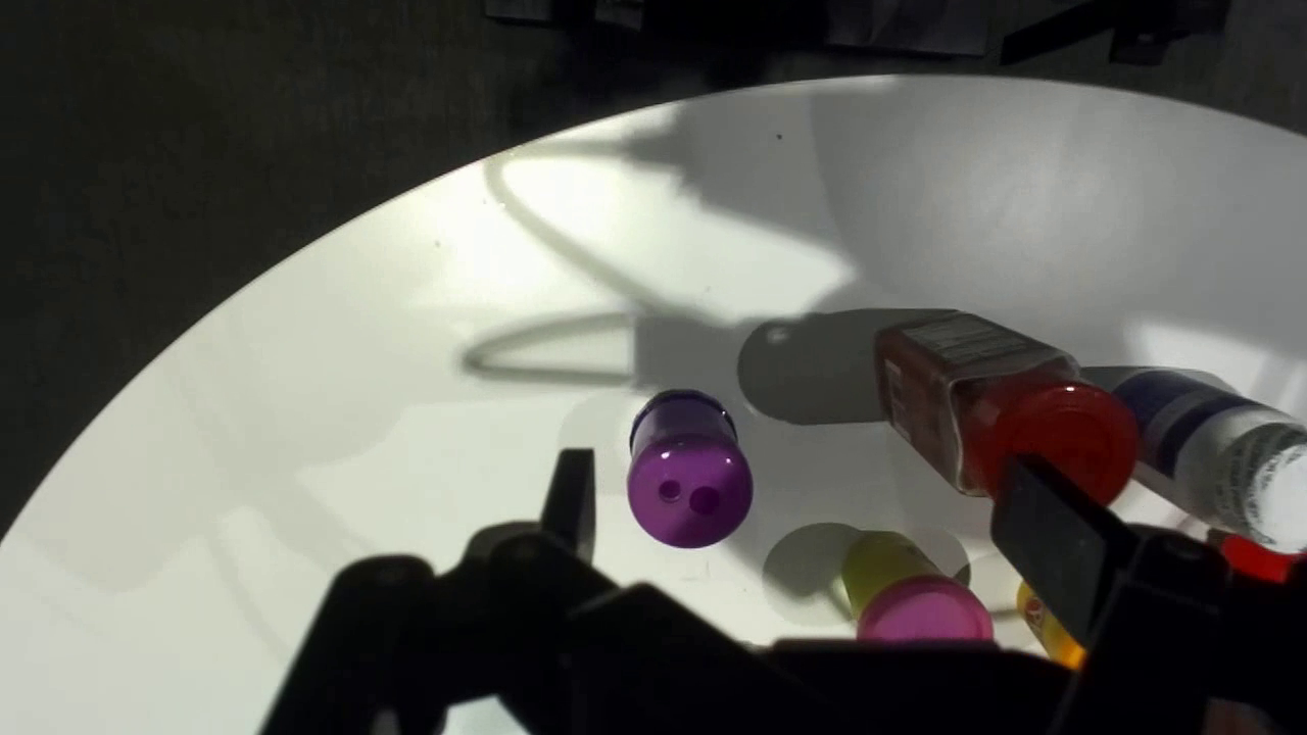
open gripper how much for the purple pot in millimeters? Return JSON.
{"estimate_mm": 41}
